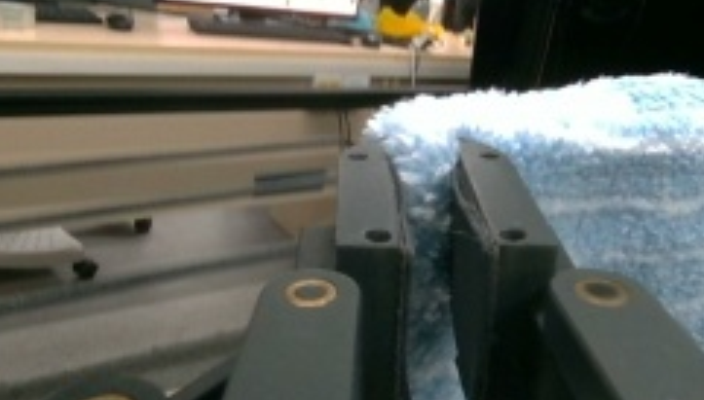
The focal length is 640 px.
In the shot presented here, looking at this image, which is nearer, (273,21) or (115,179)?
(115,179)

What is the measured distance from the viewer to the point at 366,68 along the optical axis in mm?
1674

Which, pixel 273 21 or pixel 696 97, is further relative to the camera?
pixel 273 21

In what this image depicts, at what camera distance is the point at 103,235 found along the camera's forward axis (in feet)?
6.76

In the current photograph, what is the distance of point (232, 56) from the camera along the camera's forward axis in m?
1.44

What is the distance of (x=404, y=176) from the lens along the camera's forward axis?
108mm

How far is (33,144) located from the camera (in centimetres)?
131.5

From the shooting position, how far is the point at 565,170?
4.99 inches

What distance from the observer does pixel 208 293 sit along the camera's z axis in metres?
1.85

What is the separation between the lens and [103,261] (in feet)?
6.26

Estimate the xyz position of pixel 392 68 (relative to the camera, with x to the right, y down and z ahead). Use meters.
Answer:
(0.111, -0.361, 1.717)

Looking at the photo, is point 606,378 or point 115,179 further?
point 115,179

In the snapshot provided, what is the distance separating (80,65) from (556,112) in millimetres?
1288

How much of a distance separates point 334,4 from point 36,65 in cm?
94.9

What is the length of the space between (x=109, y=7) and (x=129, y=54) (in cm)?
46.6

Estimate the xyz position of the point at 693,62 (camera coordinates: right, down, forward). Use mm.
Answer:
(761, -306, 1386)

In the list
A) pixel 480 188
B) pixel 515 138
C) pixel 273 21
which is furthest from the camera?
pixel 273 21

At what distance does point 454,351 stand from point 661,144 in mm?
79

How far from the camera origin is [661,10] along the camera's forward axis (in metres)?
1.43

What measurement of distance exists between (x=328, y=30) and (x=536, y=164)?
1.82 meters

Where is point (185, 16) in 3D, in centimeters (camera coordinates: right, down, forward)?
(-47.4, -52.5, 177.4)

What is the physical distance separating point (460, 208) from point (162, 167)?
4.843 ft

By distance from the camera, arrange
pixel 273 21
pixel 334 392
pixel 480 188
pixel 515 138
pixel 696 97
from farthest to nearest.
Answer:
pixel 273 21, pixel 696 97, pixel 515 138, pixel 480 188, pixel 334 392
